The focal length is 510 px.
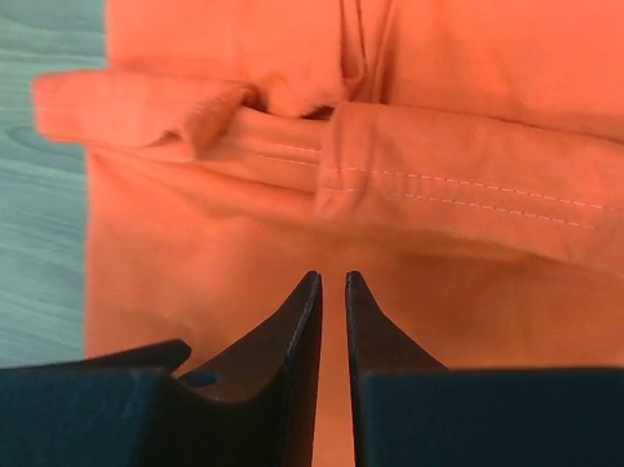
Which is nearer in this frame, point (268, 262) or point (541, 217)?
point (541, 217)

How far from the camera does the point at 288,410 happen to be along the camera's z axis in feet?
0.279

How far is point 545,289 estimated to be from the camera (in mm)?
148

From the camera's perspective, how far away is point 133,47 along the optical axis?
8.47 inches

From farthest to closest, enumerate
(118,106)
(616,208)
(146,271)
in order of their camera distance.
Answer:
(146,271)
(118,106)
(616,208)

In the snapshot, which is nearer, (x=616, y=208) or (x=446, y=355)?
(x=616, y=208)

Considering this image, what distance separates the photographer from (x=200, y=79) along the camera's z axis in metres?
0.178

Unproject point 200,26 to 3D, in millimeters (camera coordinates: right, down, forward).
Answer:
(-43, -80, 196)

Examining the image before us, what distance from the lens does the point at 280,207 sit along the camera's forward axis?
17.8 centimetres

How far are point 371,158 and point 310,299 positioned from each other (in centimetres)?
4.6

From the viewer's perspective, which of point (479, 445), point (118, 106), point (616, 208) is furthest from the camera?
point (118, 106)

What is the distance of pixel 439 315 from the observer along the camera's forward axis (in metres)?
0.168

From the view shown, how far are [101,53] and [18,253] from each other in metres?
0.131

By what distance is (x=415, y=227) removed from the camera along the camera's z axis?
0.145 meters

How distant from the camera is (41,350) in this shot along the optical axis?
0.306 m

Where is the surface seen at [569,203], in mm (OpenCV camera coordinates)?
(66, -8, 125)

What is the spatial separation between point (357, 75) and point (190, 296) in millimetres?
120

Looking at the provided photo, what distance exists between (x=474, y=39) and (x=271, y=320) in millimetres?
103

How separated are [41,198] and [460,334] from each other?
0.750 feet

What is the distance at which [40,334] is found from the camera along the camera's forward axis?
11.97 inches

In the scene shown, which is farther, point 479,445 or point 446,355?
point 446,355

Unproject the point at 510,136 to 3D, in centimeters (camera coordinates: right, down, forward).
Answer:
(5.3, -2.6, 13.0)

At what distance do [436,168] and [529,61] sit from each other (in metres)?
0.042
